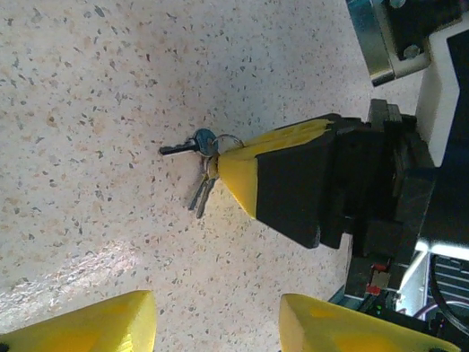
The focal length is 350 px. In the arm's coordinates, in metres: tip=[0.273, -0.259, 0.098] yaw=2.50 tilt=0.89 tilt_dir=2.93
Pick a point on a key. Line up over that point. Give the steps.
Key: pixel (200, 143)
Going straight down, the gripper lands at: (70, 243)
Offset right in the image ≈ 0.077 m
Offset up in the image ≈ 0.041 m
Image right, in the arm's axes = (cos(yaw), sin(yaw)) = (cos(2.50), sin(2.50)) = (-0.801, 0.598)
Image up, in the arm's axes = (-sin(yaw), cos(yaw)) = (-0.598, -0.801)
Move = offset right · image right + offset up · image up = 0.077 · (-0.801, 0.598) + 0.041 · (-0.598, -0.801) = (-0.086, 0.013) m
Target = tip + move = (0.273, -0.259) + (-0.086, 0.013) = (0.187, -0.246) m
Distance to move = √((-0.086)² + 0.013²) = 0.087 m
Lined up before moving (within 0.02 m)? 0.087 ≥ 0.02, so no
